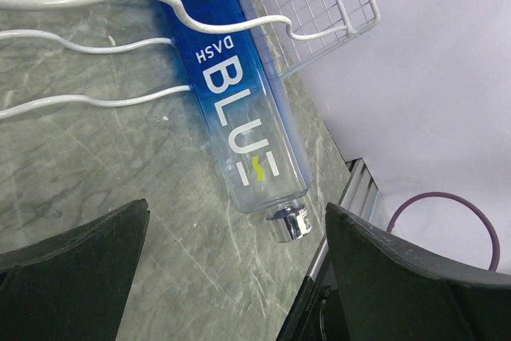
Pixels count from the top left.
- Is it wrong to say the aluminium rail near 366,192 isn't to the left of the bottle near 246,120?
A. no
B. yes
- A.
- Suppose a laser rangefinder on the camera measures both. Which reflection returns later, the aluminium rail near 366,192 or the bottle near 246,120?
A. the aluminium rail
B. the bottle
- A.
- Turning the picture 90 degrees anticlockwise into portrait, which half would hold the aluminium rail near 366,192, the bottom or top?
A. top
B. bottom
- A.
